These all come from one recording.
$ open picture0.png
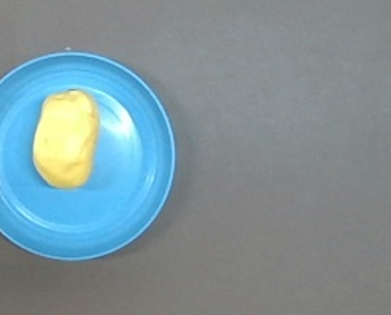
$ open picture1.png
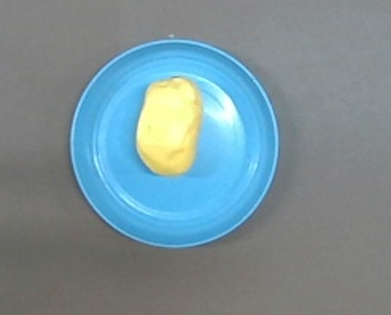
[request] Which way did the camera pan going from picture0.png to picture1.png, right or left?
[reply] left
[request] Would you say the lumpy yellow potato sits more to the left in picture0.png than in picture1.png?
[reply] yes
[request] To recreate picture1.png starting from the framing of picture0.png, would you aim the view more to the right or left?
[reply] left
